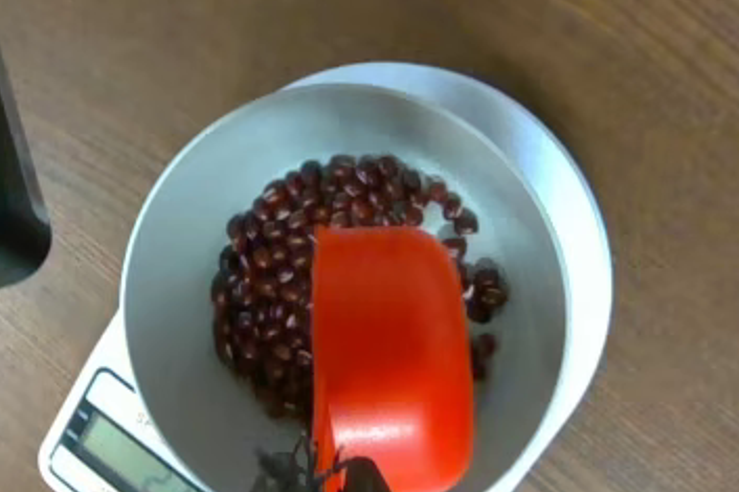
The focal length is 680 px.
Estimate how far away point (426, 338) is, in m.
0.131
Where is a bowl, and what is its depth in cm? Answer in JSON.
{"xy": [312, 120], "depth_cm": 19.5}
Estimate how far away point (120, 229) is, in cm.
28.1
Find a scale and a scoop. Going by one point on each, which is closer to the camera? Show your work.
Scale: pixel (114, 472), depth ≈ 26.6 cm
Scoop: pixel (392, 411), depth ≈ 12.8 cm
Depths: 12.8 < 26.6
Closer to the camera: scoop
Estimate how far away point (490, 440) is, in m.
0.183
